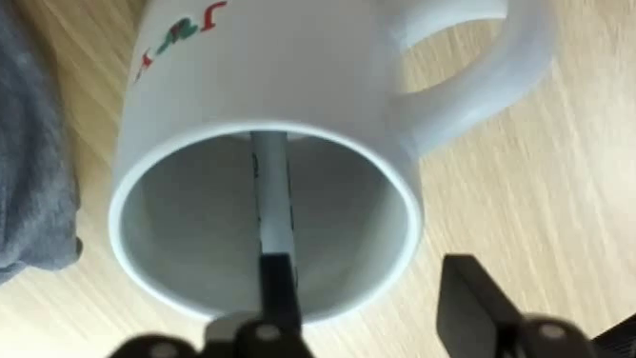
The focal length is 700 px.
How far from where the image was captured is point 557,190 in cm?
33.4

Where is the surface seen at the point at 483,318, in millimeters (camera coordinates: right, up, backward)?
(33, -28, -142)

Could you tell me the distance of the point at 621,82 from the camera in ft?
0.969

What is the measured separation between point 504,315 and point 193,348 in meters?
0.061

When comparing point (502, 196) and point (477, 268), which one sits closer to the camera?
point (477, 268)

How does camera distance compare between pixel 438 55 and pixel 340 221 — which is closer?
pixel 340 221

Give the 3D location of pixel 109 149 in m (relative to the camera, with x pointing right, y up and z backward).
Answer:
(-0.093, 0.013, -0.304)

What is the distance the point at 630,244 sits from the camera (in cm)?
35.9

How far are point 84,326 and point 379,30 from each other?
0.265m

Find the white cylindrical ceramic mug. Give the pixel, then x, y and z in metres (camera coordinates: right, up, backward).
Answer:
(265, 64), at (-0.014, 0.030, -0.187)

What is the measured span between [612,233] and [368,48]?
0.666 ft

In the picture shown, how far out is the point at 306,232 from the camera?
0.239 metres

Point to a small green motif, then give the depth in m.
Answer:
(176, 35), 0.205 m

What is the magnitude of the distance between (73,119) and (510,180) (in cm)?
19.6

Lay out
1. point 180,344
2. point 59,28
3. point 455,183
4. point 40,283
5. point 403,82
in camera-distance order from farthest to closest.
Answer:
point 40,283, point 455,183, point 59,28, point 403,82, point 180,344

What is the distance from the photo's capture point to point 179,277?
215mm

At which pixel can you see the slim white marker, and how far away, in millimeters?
(273, 198), 222 millimeters

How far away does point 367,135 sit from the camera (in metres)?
0.181

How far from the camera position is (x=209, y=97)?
7.14 inches

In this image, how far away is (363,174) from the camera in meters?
0.232
